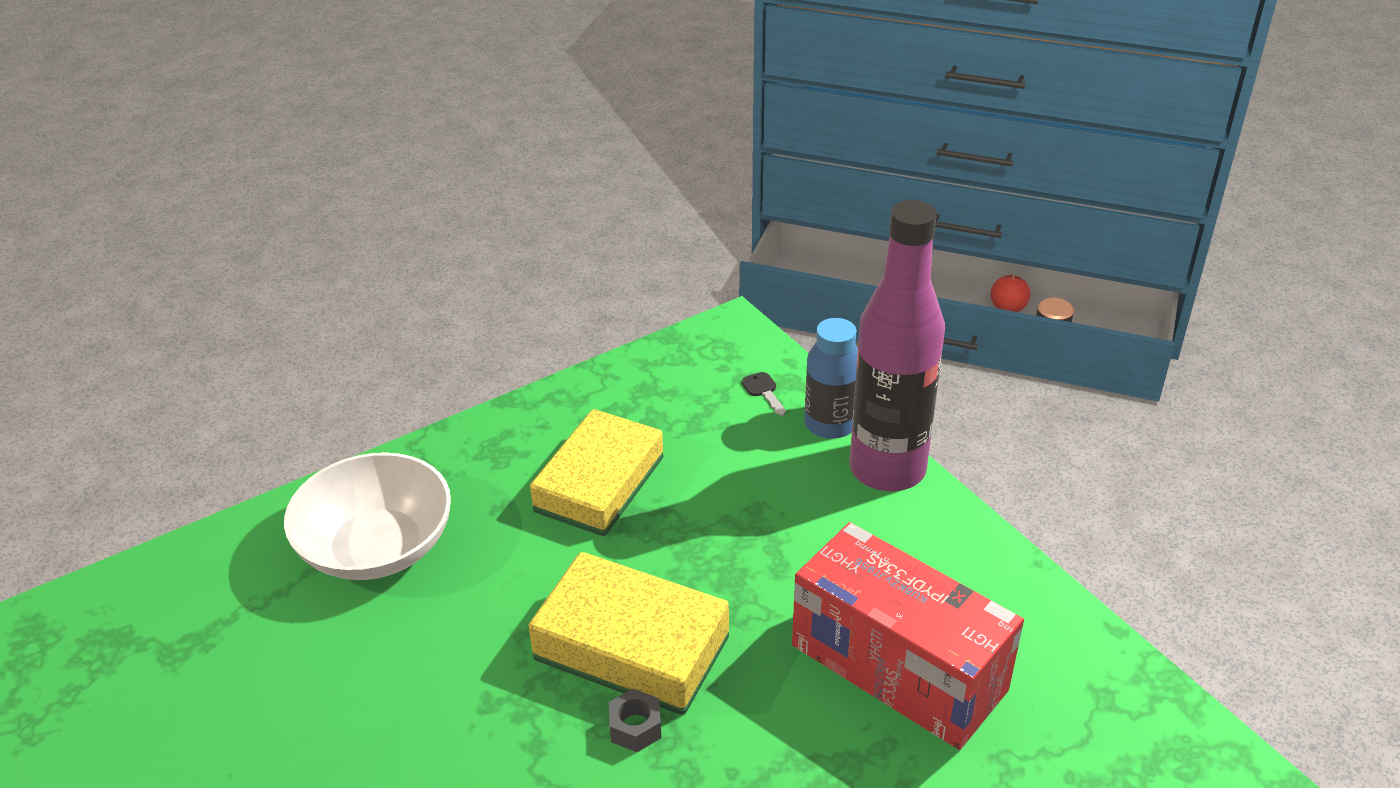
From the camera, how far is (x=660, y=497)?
1.025 m

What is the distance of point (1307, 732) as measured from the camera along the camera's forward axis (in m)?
1.962

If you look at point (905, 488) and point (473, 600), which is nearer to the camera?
point (473, 600)

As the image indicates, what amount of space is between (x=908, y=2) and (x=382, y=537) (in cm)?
166.4

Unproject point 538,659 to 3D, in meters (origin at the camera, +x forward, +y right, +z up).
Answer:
(0.905, -0.108, -0.178)

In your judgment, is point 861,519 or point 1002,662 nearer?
point 1002,662

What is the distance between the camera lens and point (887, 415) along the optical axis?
0.978 meters

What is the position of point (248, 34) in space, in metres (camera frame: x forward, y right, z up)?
(3.773, -1.262, 1.005)

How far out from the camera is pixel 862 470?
1.026 metres

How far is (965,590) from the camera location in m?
0.854

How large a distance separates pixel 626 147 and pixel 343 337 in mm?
911

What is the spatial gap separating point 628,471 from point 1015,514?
1.438 meters

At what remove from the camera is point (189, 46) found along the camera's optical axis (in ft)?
12.210

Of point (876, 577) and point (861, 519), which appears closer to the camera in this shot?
point (876, 577)

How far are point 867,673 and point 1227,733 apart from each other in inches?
9.03

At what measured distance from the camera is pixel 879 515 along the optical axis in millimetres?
1007

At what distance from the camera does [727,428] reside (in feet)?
3.555

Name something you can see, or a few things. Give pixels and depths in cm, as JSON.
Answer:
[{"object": "nut", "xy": [632, 707], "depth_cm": 86.8}, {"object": "sponge", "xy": [630, 631], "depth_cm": 88.0}]
